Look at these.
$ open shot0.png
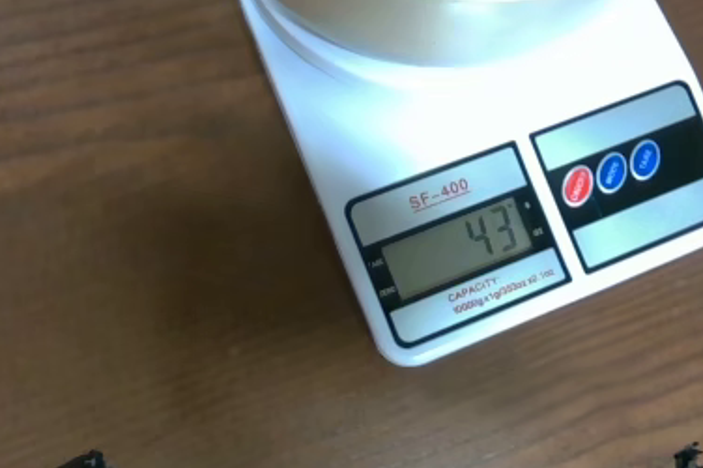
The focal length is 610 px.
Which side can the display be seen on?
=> Right.
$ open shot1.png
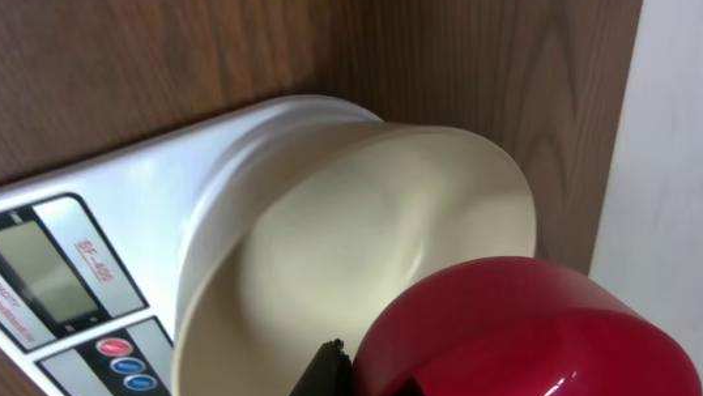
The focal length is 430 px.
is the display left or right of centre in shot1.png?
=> Left.
